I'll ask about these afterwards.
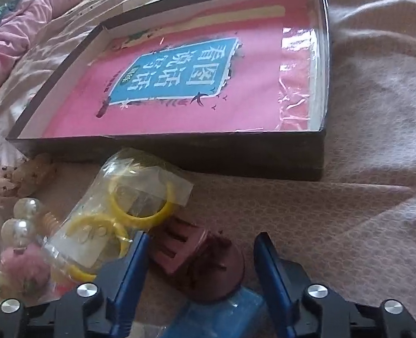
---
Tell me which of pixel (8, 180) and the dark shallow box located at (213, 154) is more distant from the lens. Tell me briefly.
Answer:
Pixel (8, 180) is further.
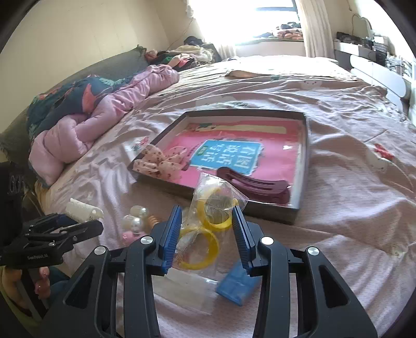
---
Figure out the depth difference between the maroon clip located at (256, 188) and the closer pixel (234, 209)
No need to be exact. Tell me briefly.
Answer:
By about 92mm.
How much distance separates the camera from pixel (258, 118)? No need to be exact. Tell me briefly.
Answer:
Somewhere near 326mm.
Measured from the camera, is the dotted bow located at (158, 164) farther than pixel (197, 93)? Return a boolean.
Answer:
false
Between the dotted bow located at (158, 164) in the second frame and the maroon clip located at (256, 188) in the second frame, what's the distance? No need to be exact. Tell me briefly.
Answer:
Roughly 183mm.
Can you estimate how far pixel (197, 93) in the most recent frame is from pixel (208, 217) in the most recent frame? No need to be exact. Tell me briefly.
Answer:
Around 601mm, point to point.
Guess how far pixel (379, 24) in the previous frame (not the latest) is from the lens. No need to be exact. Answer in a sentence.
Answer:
Pixel (379, 24) in the previous frame (not the latest) sits about 168mm away.
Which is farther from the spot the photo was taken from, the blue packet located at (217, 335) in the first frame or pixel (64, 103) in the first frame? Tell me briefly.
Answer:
Looks like pixel (64, 103) in the first frame.
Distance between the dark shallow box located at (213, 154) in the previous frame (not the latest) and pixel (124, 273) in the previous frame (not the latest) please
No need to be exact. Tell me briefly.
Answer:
74mm
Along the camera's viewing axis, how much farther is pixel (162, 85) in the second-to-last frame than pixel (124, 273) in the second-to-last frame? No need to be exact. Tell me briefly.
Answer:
Pixel (162, 85) in the second-to-last frame sits 137mm further back.
